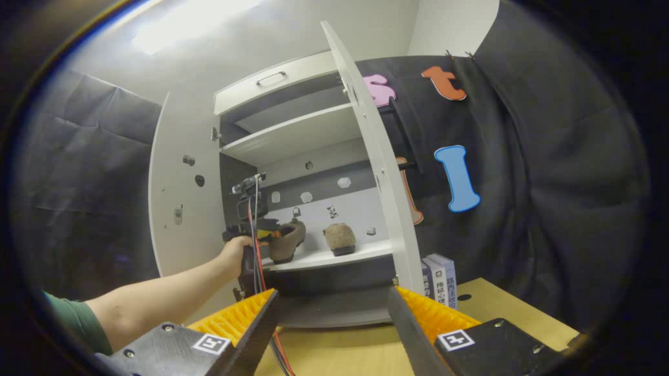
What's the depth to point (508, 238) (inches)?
The camera is 26.4 in from point (508, 238).
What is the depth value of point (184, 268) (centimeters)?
35.4 cm or so.
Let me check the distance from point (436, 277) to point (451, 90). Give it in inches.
Roughly 37.5 in in a straight line.
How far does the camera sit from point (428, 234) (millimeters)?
Maybe 756 mm.
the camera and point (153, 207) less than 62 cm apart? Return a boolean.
true
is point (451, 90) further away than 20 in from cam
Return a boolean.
true
